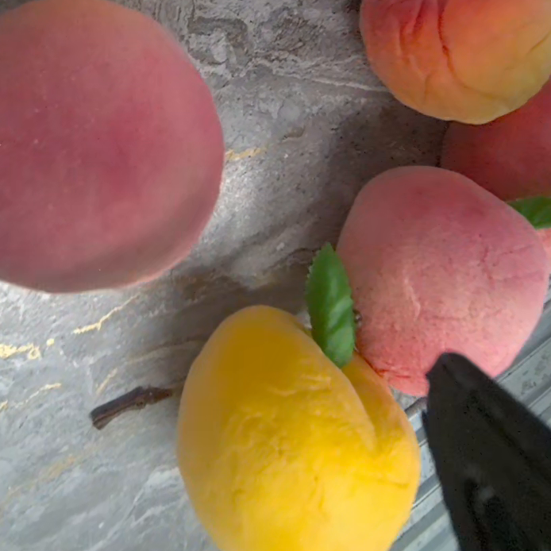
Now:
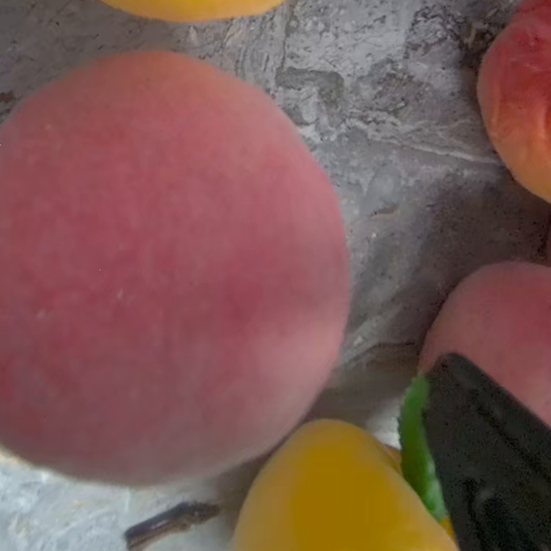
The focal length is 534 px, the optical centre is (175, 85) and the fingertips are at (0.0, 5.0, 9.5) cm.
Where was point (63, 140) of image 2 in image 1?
out of view
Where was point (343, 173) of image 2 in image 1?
[254, 104]
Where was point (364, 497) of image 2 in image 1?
[274, 345]
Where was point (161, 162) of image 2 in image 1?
[64, 57]
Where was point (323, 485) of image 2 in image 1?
[243, 344]
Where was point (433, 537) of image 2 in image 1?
[324, 368]
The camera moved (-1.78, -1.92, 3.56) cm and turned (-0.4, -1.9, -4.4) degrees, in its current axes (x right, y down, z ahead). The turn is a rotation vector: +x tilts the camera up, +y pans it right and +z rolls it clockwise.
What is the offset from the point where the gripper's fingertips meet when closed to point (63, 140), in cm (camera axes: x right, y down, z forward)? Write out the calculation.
In image 1: out of view, so can't triangulate
Depth by eye ≈ 8.6 cm
Right of the camera = (x - centre x) × depth / focal length = (63 - 175) × 8.6 / 534 = -1.8 cm
Down from the camera = (y - centre y) × depth / focal length = (140 - 85) × 8.6 / 534 = 0.9 cm
Offset = (right, down, depth) - fingertips = (-1.8, 0.9, 8.6) - (0.0, 5.0, 9.5) = (-1.8, -4.1, -0.9) cm
Would the fingertips close on that exact spot? no
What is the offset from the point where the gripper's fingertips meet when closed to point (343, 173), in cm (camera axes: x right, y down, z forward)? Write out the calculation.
In image 1: (254, 104)
Lens distortion: small
Corrected for the turn = (254, 104) rotated by (0.4, 1.9, 4.4) degrees = (271, 107)
Shift in x = 271 - 343 = -72 px
Pixels from centre = 271 - 175 = 96 px
Depth = (focal length × move right - pixels from centre × move ahead) / shift = (534 × (-1.78) - 96 × 3.56) / (-72) = (-950.52 - 341.76) / (-72) = -1292.28 / (-72) = 17.9 cm
Right of the camera ≈ 5.6 cm
Down from the camera ≈ 2.8 cm
Offset = (right, down, depth) - fingertips = (5.6, 2.8, 17.9) - (0.0, 5.0, 9.5) = (5.6, -2.2, 8.4) cm
Would the fingertips close on that exact spot? no
